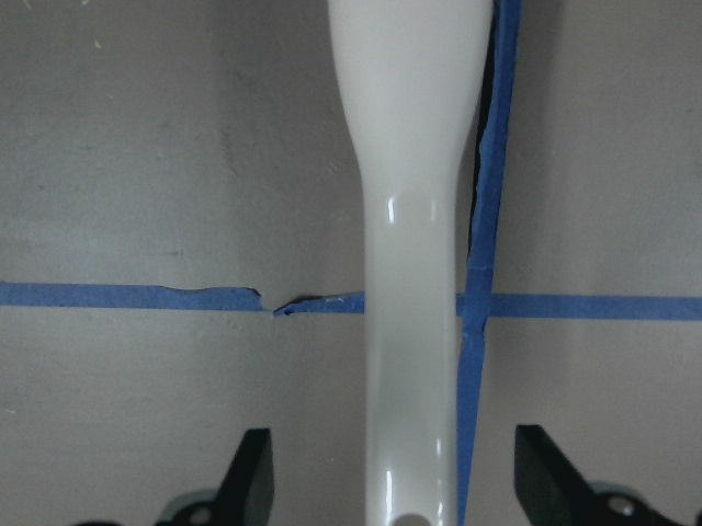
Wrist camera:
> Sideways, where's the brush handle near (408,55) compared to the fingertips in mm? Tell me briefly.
Approximately 1 mm right.
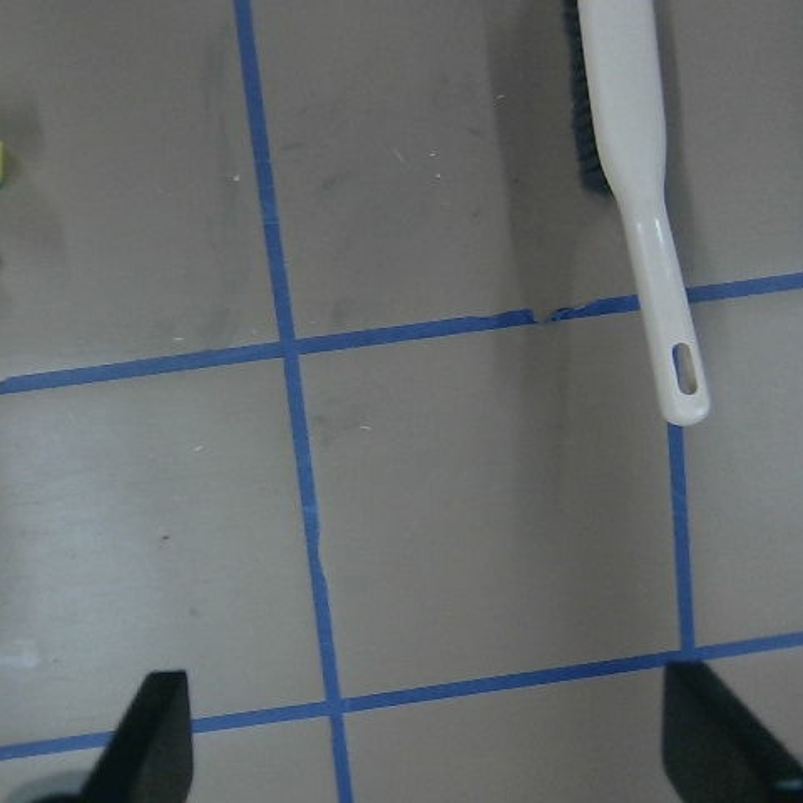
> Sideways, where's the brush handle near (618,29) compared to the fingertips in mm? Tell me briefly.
Approximately 121 mm right.
